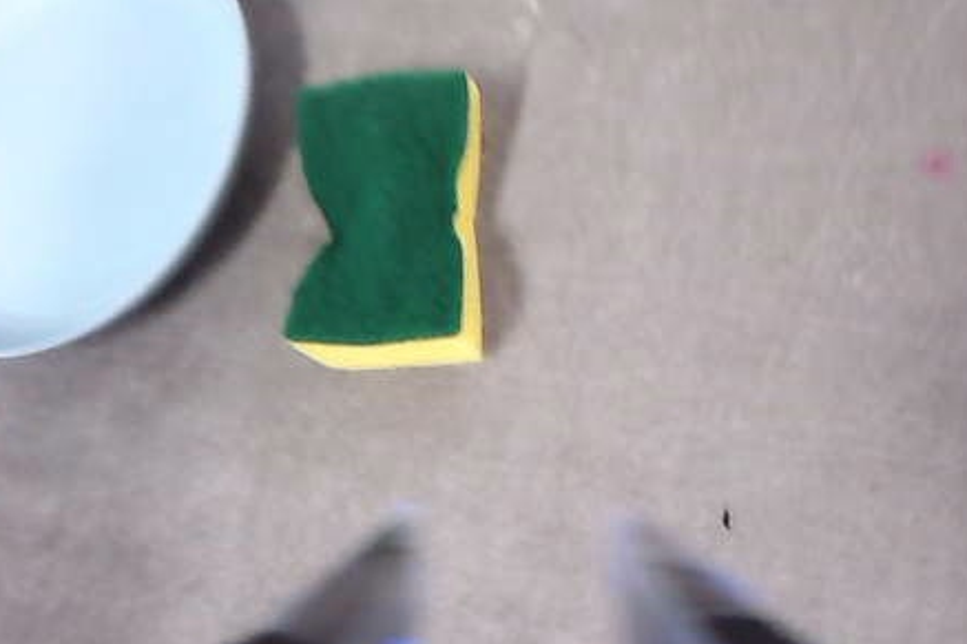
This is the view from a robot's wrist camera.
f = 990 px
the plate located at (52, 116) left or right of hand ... left
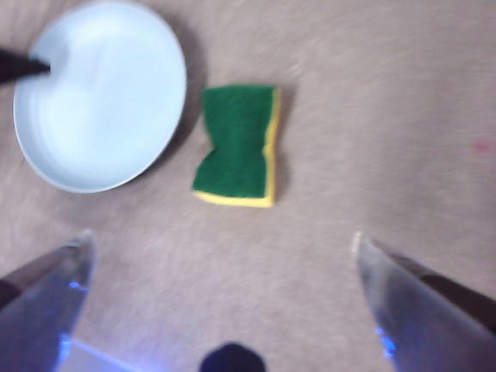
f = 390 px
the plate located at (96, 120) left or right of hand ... left
